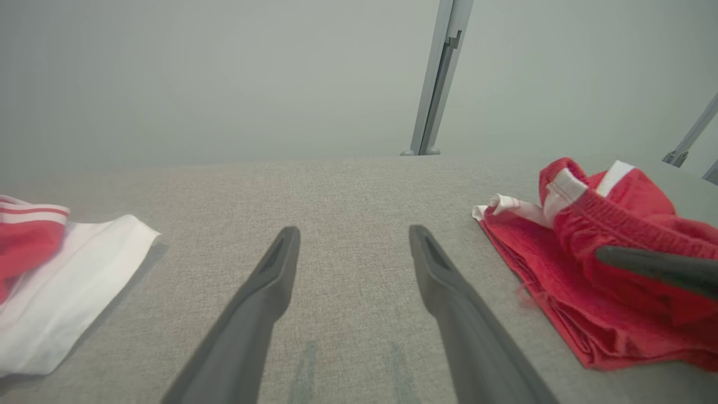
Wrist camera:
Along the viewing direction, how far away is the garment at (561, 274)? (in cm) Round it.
approximately 19 centimetres
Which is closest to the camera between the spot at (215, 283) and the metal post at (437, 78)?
the spot at (215, 283)
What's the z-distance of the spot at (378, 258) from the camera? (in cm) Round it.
approximately 21 centimetres
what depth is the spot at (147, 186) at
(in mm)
approximately 277 millimetres
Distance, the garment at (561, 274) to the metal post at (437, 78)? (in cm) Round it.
approximately 53 centimetres
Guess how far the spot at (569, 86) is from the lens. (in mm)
approximately 680 millimetres
